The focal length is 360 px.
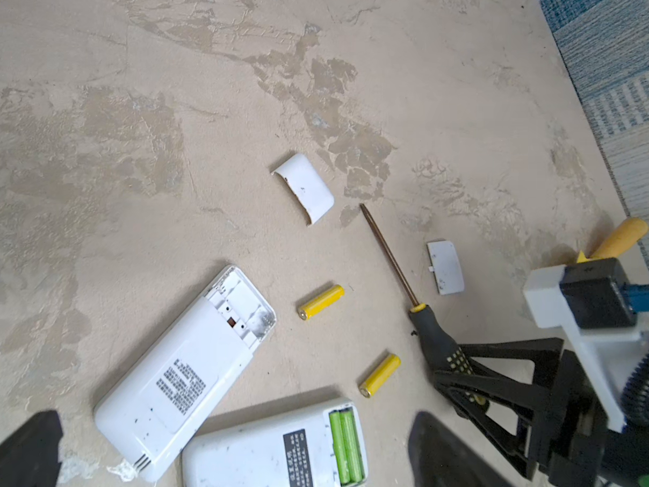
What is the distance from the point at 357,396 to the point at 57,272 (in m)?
0.239

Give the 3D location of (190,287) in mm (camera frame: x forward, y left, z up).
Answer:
(243, 95, -30)

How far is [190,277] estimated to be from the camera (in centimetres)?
24.5

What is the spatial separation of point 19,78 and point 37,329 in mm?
160

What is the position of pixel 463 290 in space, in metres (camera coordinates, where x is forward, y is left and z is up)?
(0.415, -0.133, -0.043)

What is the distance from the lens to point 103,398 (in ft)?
0.626

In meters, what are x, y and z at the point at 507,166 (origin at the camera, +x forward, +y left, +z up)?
(0.523, -0.220, 0.092)

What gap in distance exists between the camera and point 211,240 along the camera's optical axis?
0.853 ft

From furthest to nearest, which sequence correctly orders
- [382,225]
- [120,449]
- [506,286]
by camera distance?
[506,286] > [382,225] > [120,449]

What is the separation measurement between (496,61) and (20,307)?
637 millimetres

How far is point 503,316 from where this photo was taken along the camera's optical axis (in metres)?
0.442

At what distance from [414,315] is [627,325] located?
5.24 inches

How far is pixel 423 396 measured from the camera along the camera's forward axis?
0.350m

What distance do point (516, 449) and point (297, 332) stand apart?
0.583 ft

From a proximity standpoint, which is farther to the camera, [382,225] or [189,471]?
[382,225]

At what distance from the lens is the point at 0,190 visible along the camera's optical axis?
181mm

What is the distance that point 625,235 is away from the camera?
0.590 metres

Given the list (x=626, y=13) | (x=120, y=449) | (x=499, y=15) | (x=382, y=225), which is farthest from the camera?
(x=626, y=13)

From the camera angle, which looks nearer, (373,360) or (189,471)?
(189,471)

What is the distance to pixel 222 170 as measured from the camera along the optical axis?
278 mm

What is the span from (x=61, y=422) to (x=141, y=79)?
229mm

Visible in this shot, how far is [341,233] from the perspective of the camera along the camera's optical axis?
0.337 meters

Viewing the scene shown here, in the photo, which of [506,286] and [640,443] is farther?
[506,286]
